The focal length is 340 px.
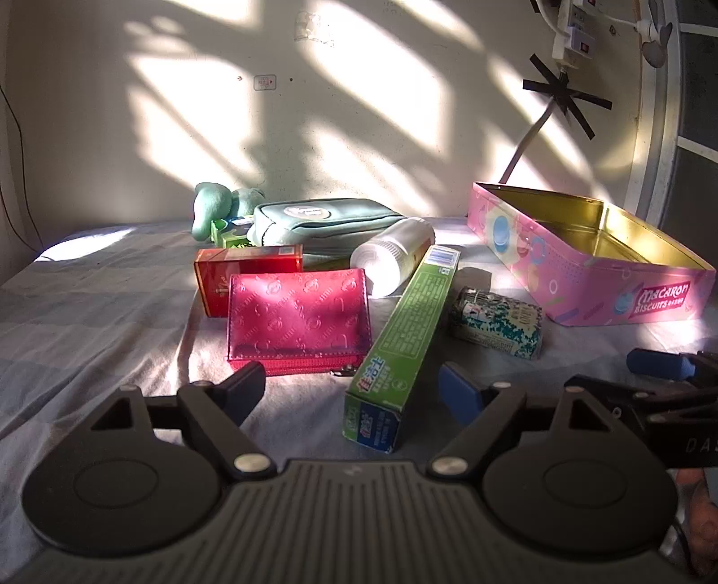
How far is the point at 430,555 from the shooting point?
0.124 ft

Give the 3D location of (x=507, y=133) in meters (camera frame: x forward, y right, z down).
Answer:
(0.478, 0.267, -0.263)

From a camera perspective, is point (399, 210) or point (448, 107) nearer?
point (448, 107)

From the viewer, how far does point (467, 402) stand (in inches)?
4.22

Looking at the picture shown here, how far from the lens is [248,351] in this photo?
21.2 cm

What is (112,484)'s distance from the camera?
0.145ft

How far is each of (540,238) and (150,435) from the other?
1.115ft

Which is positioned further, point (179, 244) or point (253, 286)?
point (179, 244)

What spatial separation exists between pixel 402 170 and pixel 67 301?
1.660 feet

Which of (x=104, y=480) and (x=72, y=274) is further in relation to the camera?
(x=72, y=274)

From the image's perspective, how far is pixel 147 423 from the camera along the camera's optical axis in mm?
69

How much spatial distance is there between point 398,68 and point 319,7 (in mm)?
154

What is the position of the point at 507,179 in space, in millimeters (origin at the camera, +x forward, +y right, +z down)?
(520, 276, -193)

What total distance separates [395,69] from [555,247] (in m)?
0.349

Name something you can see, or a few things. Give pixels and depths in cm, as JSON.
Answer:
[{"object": "wall", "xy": [359, 112], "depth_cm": 45.4}, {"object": "green plush toy", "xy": [215, 206], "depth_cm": 40.0}, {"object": "green toothpaste box", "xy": [404, 341], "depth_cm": 17.8}, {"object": "red box", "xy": [247, 270], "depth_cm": 25.1}, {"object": "small patterned tissue pack", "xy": [496, 320], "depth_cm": 23.4}, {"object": "teal pouch", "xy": [314, 225], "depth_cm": 30.9}]

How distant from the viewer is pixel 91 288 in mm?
305

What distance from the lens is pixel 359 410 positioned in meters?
0.153

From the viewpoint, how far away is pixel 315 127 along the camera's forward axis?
46.0 cm
